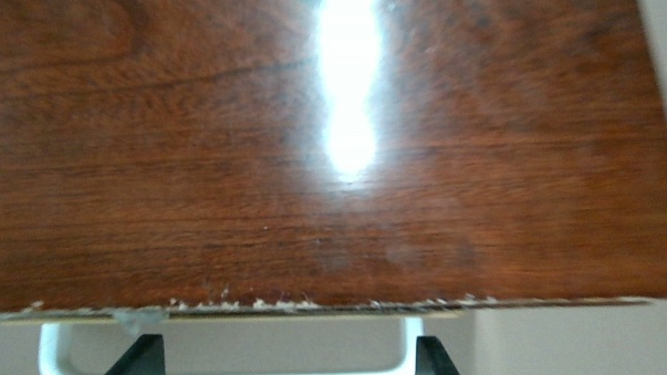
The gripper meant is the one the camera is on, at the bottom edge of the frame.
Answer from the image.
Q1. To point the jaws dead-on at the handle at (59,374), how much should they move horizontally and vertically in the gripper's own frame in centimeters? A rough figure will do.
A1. left by 11 cm; down by 2 cm

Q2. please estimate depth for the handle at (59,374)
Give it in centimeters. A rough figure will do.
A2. 19 cm

